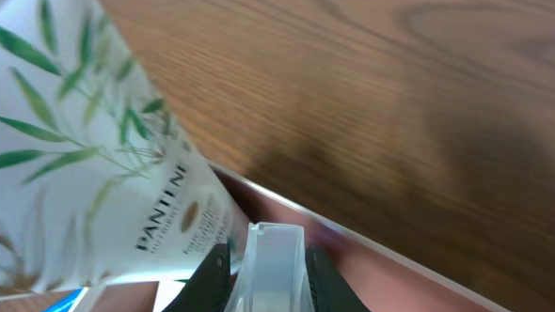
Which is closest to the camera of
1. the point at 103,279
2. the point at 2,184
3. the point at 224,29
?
the point at 2,184

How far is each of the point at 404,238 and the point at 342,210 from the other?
4.8 cm

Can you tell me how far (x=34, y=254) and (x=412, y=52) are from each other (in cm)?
30.7

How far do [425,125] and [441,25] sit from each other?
0.362 ft

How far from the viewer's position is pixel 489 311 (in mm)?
131

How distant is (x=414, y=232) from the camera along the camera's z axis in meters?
0.225

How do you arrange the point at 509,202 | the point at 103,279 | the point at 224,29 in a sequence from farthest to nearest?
the point at 224,29 → the point at 509,202 → the point at 103,279

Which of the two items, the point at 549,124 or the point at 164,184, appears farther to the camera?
the point at 549,124

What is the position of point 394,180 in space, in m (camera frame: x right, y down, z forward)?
(0.092, 0.020, 0.242)

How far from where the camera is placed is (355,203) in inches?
9.38

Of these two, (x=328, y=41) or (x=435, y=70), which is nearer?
(x=435, y=70)

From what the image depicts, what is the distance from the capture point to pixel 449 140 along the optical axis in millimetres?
249

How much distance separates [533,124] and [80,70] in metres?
0.306

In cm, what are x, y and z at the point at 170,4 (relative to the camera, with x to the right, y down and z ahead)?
(-12.5, -17.8, 35.2)

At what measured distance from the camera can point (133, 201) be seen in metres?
0.090

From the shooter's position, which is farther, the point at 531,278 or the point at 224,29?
the point at 224,29

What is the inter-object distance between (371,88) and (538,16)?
0.553 ft

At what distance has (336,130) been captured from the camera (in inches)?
10.42

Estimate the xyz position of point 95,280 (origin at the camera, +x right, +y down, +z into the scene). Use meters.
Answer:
(-0.052, 0.036, 0.086)

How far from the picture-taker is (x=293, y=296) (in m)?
0.077

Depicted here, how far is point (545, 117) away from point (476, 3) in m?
0.130

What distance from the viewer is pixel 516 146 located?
0.241m

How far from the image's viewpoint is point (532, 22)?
28.3 centimetres
